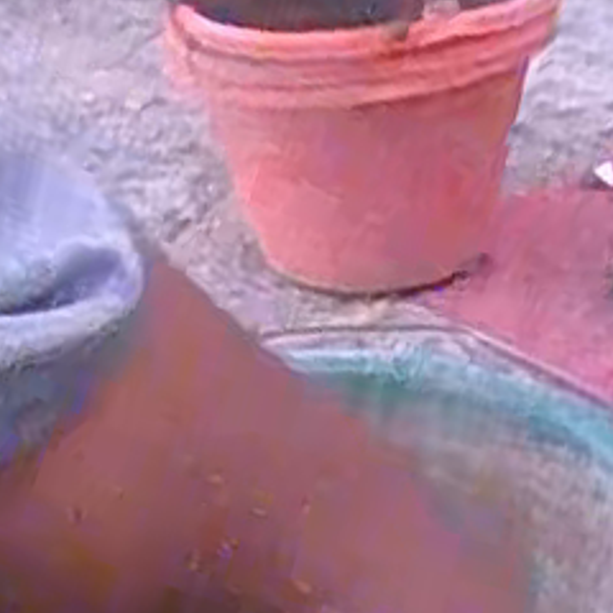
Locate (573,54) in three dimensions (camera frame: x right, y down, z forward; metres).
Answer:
(0.223, -0.210, 1.305)

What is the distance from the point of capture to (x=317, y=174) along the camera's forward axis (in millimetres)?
927

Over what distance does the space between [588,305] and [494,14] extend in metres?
0.218

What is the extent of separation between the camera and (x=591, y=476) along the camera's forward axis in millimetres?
618

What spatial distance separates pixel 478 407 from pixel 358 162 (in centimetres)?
29.4

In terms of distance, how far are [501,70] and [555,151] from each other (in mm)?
298

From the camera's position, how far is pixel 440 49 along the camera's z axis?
2.851 ft

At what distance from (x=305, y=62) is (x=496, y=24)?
0.111 metres

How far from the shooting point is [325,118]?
897 millimetres

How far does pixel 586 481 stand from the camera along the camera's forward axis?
0.620 meters

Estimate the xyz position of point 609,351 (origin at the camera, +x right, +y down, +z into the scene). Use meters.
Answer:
(0.187, 0.028, 0.969)

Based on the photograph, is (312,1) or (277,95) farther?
(312,1)

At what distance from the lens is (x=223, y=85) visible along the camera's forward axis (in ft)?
2.971

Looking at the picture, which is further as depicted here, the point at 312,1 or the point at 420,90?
the point at 312,1

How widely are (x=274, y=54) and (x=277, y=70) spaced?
1.2 centimetres

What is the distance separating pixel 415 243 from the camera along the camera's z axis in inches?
38.10

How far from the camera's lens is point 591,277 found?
40.58 inches

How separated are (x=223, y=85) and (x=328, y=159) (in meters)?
0.074

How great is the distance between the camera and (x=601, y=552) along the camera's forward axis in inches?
24.11

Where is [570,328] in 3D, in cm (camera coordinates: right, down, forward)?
(16.8, 1.4, 99.4)
